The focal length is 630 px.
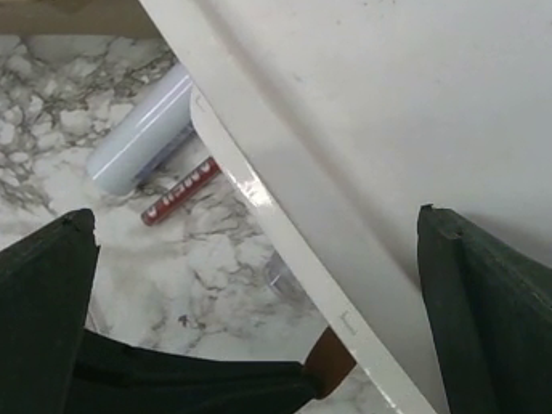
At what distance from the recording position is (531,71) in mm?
142

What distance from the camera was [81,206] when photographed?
1.782ft

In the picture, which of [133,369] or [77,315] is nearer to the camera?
[77,315]

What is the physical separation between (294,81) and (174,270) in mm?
339

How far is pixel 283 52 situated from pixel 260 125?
0.024 m

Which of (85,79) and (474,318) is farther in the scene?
(85,79)

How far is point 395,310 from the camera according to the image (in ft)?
0.485

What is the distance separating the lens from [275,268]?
447 mm

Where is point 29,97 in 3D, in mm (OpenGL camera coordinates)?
(-231, 104, -584)

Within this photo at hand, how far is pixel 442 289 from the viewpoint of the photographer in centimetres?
13.1

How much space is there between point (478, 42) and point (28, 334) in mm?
117

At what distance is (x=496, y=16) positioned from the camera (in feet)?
0.479

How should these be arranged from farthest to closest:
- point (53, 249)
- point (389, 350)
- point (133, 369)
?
point (133, 369) > point (389, 350) > point (53, 249)

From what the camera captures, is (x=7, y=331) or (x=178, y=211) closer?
(x=7, y=331)

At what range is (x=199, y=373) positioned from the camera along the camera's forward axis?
277mm

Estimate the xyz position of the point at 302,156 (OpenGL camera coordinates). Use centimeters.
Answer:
(0.7, 1.3, -16.1)

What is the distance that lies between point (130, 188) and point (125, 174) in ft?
0.066

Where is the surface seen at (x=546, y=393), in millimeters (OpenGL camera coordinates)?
(34, -24, -82)

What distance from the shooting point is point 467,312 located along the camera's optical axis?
0.372 ft

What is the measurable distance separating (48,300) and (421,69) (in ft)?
0.331

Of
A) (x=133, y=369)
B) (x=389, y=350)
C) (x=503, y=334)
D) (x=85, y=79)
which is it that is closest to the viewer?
(x=503, y=334)

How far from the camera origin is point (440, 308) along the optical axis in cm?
13.4

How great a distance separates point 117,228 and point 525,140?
1.389 feet
